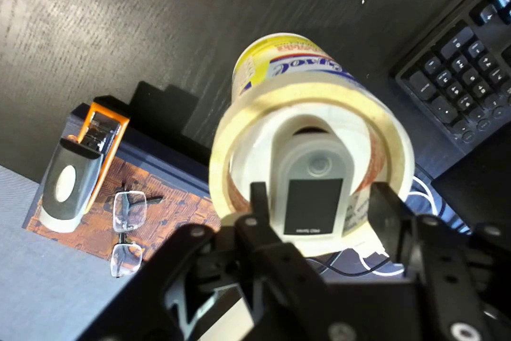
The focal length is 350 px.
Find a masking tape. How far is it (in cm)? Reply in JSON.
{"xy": [222, 160], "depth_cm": 16.7}
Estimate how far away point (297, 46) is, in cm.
28.6
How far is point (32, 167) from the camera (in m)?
0.409
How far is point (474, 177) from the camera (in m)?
0.345
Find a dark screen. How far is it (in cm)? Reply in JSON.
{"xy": [312, 205], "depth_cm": 17.1}
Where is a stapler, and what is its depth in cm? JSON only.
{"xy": [77, 175], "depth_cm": 27.2}
